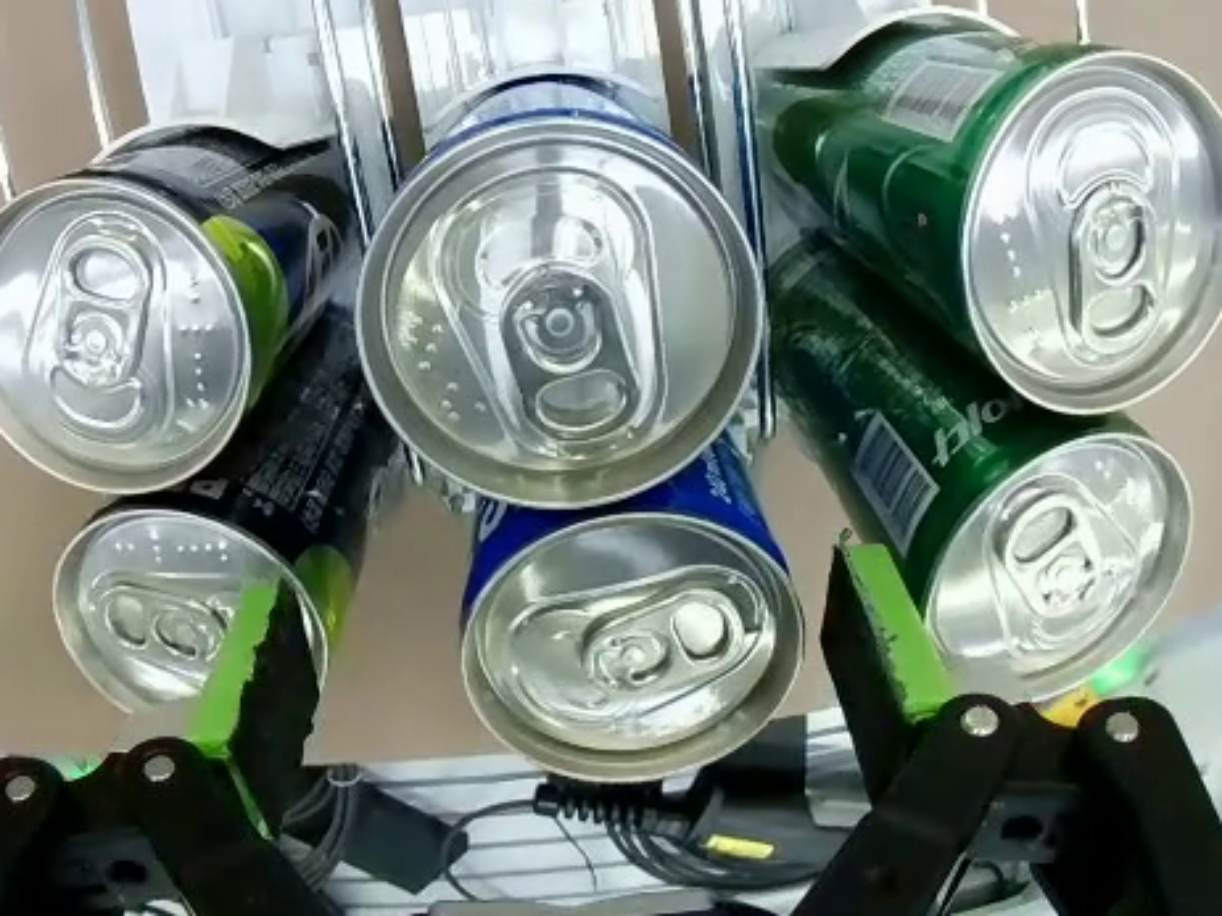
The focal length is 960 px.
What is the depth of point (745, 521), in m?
0.131
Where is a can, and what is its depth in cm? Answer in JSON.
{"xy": [632, 642], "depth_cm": 13.2}
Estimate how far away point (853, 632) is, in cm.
12.5
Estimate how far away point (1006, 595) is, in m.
0.128
